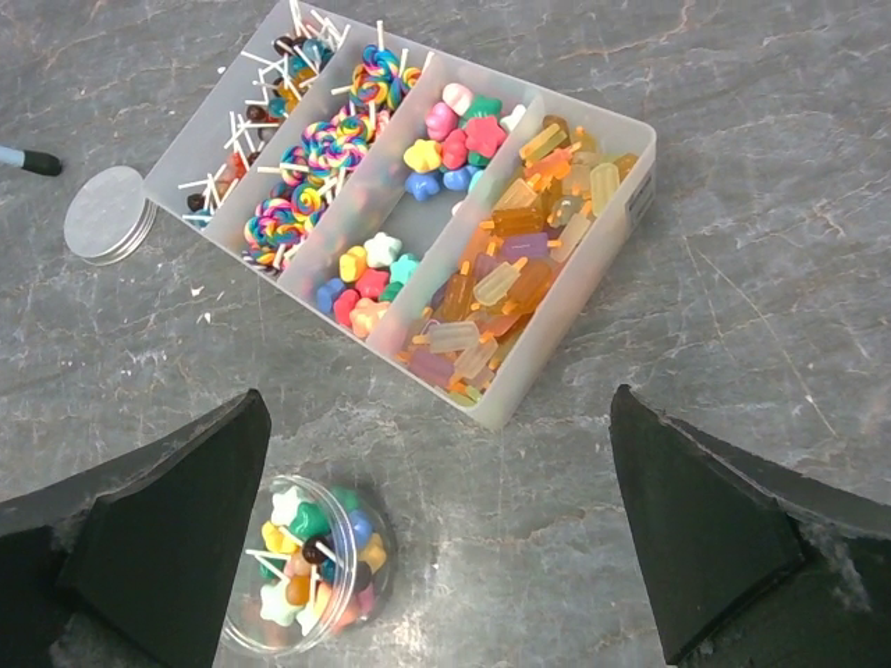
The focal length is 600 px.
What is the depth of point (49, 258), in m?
0.497
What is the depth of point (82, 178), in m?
0.516
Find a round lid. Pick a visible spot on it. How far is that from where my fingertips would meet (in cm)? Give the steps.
Where the fingertips would meet: pixel (437, 403), depth ≈ 15.0 cm
Round lid: pixel (105, 215), depth ≈ 47.5 cm
Forward = object depth − fingertip depth = 47.5 − 15.0 = 32.5 cm
Right of the fingertips ≈ -26.8 cm
Down from the fingertips ≈ -11.3 cm
Straight-line distance = √(forward² + right² + down²) = √(32.5² + (-26.8)² + (-11.3)²) = 43.6 cm
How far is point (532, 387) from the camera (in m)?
0.335
